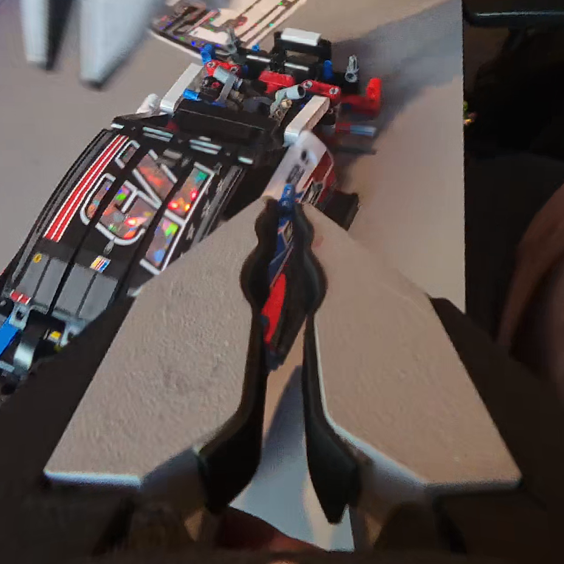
Query: How much distance separates the camera from the spot at pixel (x=508, y=159)?
A: 37.2 cm
B: 17.4 cm
C: 8.2 cm
Result: A: 37.2 cm
Query: Tell me the distance from the viewpoint to the spot at pixel (x=116, y=545).
A: 6.1 cm
B: 4.0 cm
C: 9.4 cm
D: 14.4 cm
Result: A: 6.1 cm
Query: what is distance of the spot at pixel (x=384, y=342) to the camera
A: 8.6 cm
B: 13.8 cm
Result: A: 8.6 cm
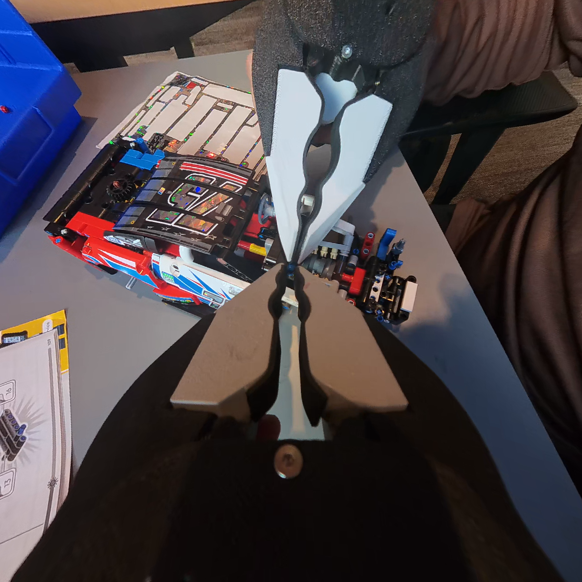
Query: How much distance separates the camera from the spot at pixel (x=155, y=250)?
A: 7.1 cm
B: 16.8 cm
C: 4.6 cm
D: 10.9 cm
Result: B: 16.8 cm
Query: Tell me the distance from the viewpoint to the spot at pixel (x=409, y=47).
A: 12.0 cm
B: 6.7 cm
C: 3.7 cm
D: 2.1 cm
Result: A: 12.0 cm
Query: what is distance of the spot at pixel (x=184, y=290) to the camera
A: 154.8 cm
B: 19.4 cm
C: 38.8 cm
D: 77.5 cm
Result: B: 19.4 cm
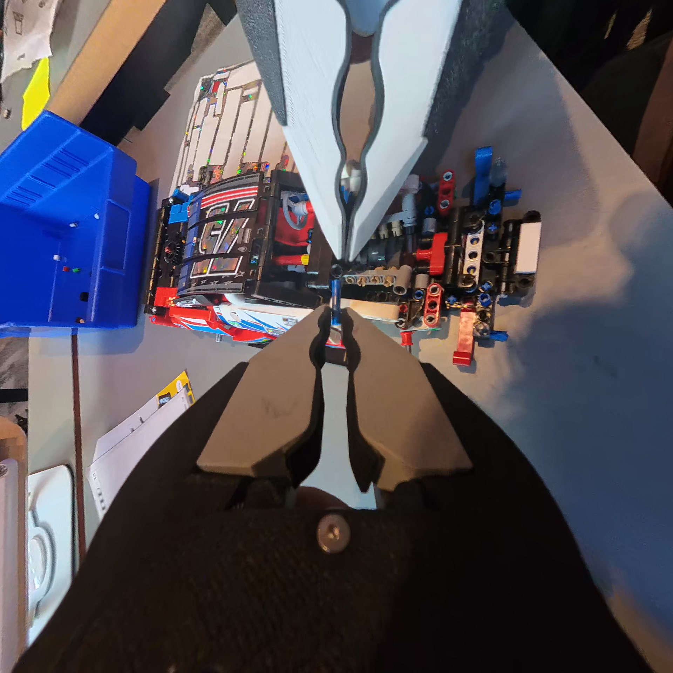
Query: How much distance separates the camera from the spot at pixel (x=648, y=514)?
A: 29.3 cm
B: 8.0 cm
C: 12.4 cm
D: 19.0 cm
Result: C: 12.4 cm
Query: Tell me the distance from the viewpoint to the spot at pixel (x=590, y=314).
A: 14.2 cm
B: 6.7 cm
C: 3.2 cm
D: 30.0 cm
Result: A: 14.2 cm
Query: what is distance of the spot at pixel (x=531, y=428) to the camera
A: 14.7 cm
B: 7.5 cm
C: 29.1 cm
Result: A: 14.7 cm
